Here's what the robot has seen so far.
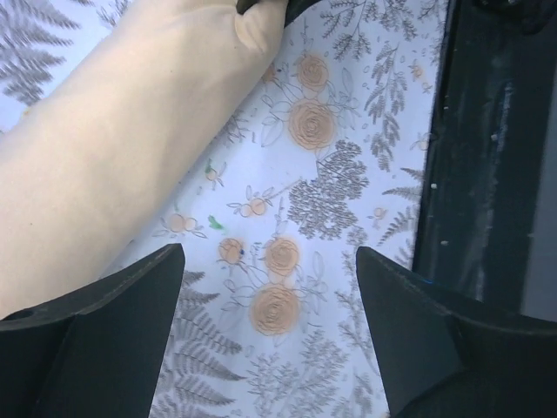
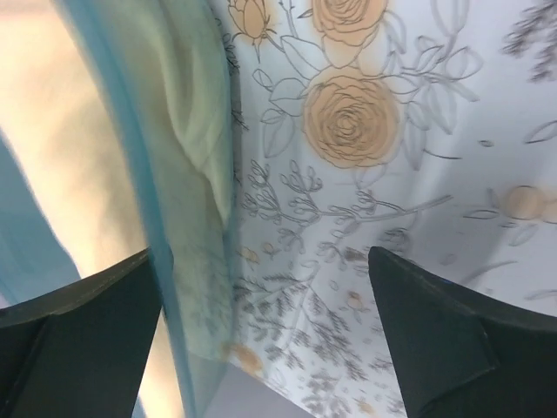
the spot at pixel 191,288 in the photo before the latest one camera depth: 246mm
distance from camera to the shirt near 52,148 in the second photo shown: 141mm
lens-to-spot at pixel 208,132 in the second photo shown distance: 147mm
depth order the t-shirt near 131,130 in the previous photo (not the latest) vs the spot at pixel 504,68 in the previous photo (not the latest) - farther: the spot at pixel 504,68 in the previous photo (not the latest)
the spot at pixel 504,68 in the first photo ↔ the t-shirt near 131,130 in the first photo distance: 338mm
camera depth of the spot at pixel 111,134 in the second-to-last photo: 177mm
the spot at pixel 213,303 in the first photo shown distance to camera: 250mm
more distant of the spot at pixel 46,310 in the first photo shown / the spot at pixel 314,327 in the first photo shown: the spot at pixel 314,327 in the first photo shown
